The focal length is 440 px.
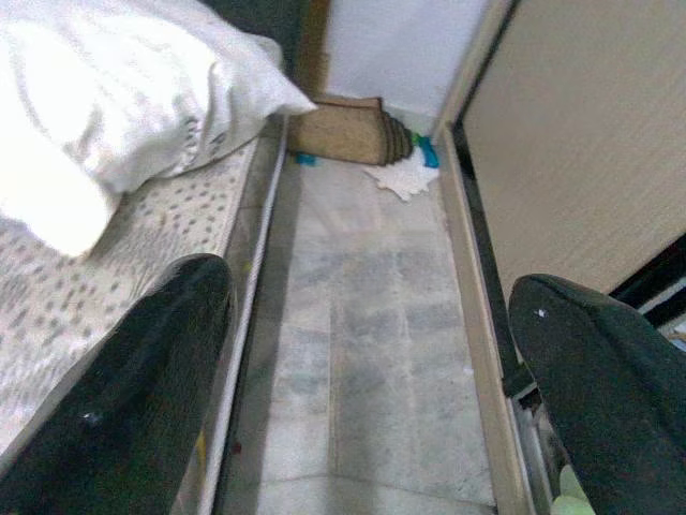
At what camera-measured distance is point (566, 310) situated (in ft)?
0.27

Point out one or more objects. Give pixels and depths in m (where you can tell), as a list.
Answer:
- crumpled white scrap (401, 173): 1.291 m
- brown cardboard box (338, 128)

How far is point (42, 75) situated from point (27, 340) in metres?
0.24

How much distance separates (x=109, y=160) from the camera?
0.42m

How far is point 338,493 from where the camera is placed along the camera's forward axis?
0.75m

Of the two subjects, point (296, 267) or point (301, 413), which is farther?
point (296, 267)

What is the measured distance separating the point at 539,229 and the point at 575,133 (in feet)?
0.59

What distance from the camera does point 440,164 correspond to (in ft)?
4.38

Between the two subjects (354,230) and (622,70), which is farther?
(354,230)

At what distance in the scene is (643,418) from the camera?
6.2 cm

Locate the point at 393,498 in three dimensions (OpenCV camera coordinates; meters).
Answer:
(0.084, 0.419, 0.760)

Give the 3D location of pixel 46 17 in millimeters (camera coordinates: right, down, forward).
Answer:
(-288, -232, 419)

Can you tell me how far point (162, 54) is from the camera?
455 mm

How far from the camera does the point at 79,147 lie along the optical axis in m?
0.40

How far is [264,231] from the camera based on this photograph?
60.0 cm

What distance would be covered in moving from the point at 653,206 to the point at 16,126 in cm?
73.6

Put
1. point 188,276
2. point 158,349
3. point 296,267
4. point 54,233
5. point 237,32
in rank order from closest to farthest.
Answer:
1. point 158,349
2. point 188,276
3. point 54,233
4. point 237,32
5. point 296,267

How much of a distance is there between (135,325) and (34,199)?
41.6 centimetres
